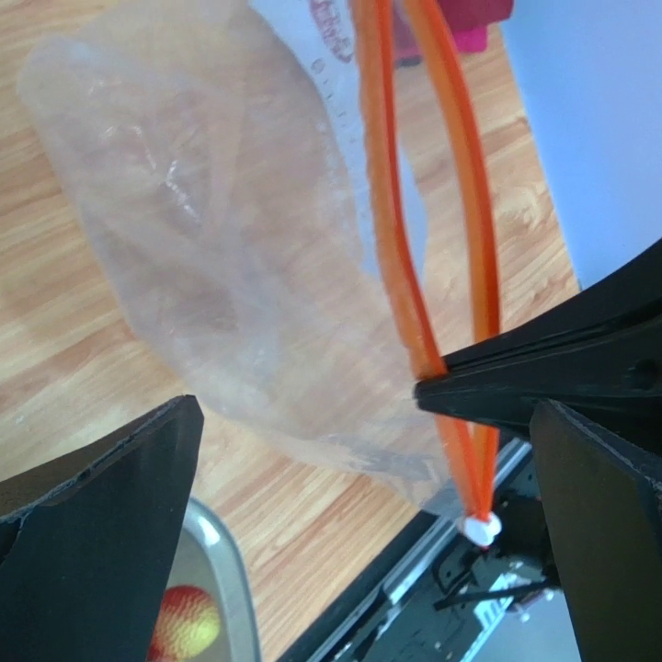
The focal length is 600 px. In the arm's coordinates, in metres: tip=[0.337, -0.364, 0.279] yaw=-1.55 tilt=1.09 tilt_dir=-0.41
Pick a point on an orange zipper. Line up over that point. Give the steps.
Orange zipper: pixel (387, 207)
Where the gripper would land: (87, 386)
Error right in the image ~ 0.029 m
Error up in the image ~ 0.063 m
Image right, in the arm's axes = (cos(yaw), sin(yaw)) = (cos(-1.55), sin(-1.55)) = (0.021, -1.000)
Image up, in the arm's axes = (-sin(yaw), cos(yaw)) = (1.000, 0.021)
Move = error right * image right + error up * image up = 0.029 * (0.021, -1.000) + 0.063 * (1.000, 0.021) = (0.064, -0.028) m
New position = tip + move = (0.337, -0.364) + (0.064, -0.028) = (0.401, -0.392) m
Distance to move = sqrt(0.064**2 + (-0.028)**2) = 0.070 m
Lined up already (within 0.02 m)? 0.070 >= 0.02, so no
